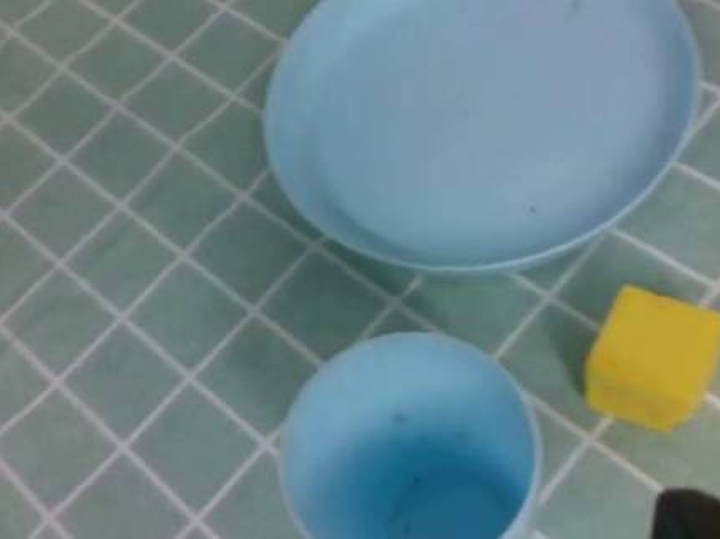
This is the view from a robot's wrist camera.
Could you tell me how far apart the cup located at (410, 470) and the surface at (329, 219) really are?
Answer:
11.9 cm
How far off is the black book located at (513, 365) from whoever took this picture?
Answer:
The camera can't see the black book from here.
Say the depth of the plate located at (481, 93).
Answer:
46.6 cm
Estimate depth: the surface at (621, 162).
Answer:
43.2 cm
